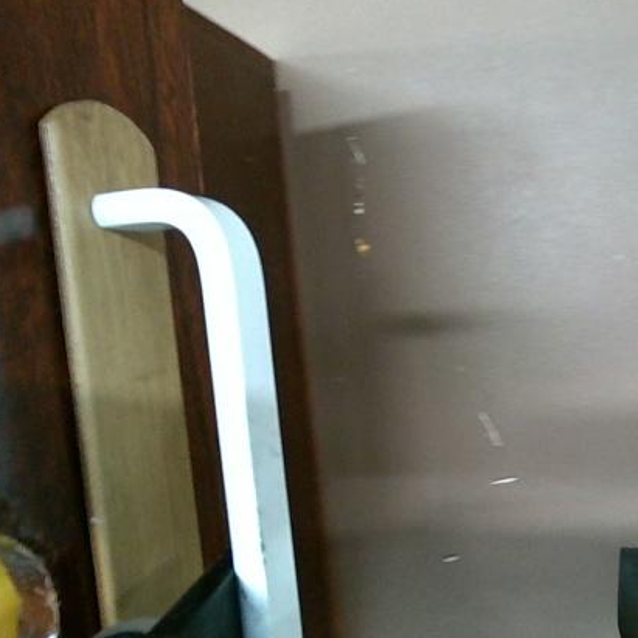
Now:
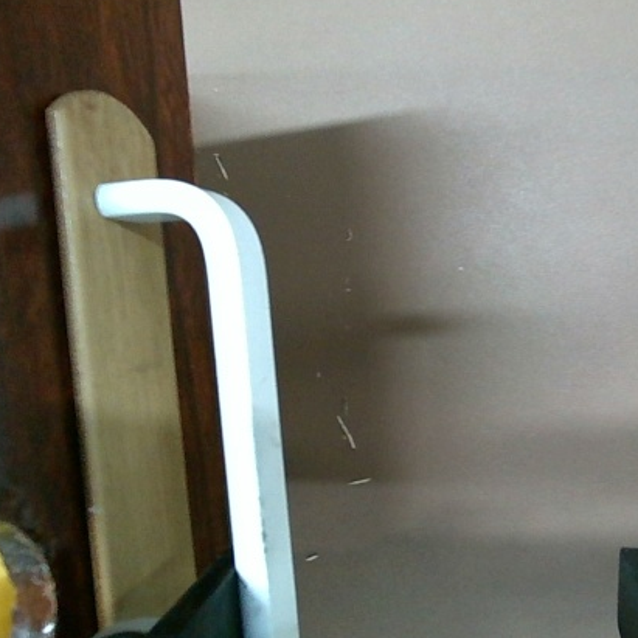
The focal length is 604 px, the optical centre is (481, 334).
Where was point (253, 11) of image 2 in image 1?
out of view
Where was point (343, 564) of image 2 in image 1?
[486, 566]
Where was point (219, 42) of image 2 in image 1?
[356, 17]
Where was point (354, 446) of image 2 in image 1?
[500, 444]
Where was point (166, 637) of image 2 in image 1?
on the gripper
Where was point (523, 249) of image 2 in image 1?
out of view
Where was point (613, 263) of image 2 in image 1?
out of view
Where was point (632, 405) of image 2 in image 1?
out of view
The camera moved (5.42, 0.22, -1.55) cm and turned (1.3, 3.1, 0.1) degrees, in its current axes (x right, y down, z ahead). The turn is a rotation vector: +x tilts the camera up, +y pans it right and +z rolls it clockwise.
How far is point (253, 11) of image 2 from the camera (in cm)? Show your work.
Match in image 1: out of view, so can't triangulate
Depth by eye ~ 28.2 cm
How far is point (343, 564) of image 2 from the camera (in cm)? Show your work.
Match in image 1: (486, 566)
Lens distortion: small
Without the rotation = (486, 566) rotated by (-1.3, -3.1, -0.1) degrees = (454, 582)
Disparity in x = 454 - 343 = 111 px
Pixels from centre = 454 - 481 = -27 px
Depth = (focal length * move right - pixels from centre * move ahead) / disparity = (604 * 5.42 - (-27) * (-1.55)) / 111 = (3273.68 - 41.85) / 111 = 3231.83 / 111 = 29.1 cm
